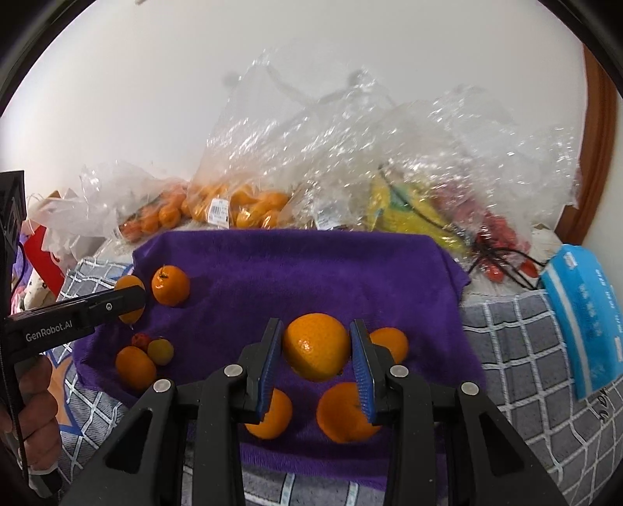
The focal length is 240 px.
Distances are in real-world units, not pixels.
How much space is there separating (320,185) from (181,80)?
0.31 m

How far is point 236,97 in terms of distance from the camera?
22.9 centimetres

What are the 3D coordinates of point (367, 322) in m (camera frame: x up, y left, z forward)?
(-0.049, -0.044, 0.197)

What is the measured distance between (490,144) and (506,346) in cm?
19.5

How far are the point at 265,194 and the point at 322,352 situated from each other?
25.9 centimetres

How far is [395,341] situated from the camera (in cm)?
15.4

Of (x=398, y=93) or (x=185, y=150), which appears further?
(x=185, y=150)

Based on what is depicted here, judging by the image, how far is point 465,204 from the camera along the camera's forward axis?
0.710 feet

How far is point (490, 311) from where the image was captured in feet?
0.61

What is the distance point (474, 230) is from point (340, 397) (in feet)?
0.71

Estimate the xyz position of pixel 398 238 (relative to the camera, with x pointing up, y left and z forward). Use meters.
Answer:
(0.026, -0.081, 0.228)

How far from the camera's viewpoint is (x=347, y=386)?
0.442ft

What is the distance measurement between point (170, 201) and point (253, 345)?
37.3 cm

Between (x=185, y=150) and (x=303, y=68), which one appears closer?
(x=303, y=68)

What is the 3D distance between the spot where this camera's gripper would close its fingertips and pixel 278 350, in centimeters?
3.4

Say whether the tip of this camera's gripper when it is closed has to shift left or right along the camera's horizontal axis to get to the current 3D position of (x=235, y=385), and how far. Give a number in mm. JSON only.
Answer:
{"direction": "left", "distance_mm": 28}

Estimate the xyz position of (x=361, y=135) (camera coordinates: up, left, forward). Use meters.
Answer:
(0.151, -0.052, 0.248)

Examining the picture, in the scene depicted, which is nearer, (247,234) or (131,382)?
(131,382)

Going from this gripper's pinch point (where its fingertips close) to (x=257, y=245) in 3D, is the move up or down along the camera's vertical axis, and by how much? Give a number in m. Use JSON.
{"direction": "up", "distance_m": 0.058}

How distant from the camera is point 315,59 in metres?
0.23

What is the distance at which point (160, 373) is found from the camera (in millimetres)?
167

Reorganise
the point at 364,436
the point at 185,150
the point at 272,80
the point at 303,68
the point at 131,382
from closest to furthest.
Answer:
the point at 364,436 < the point at 131,382 < the point at 272,80 < the point at 303,68 < the point at 185,150

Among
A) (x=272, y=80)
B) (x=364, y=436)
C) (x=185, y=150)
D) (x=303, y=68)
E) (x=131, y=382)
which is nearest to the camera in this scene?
(x=364, y=436)

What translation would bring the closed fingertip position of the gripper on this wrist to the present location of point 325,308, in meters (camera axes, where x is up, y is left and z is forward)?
(-0.003, -0.007, 0.084)

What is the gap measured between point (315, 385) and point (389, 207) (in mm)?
196

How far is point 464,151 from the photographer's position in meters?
0.18

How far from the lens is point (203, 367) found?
0.574 feet
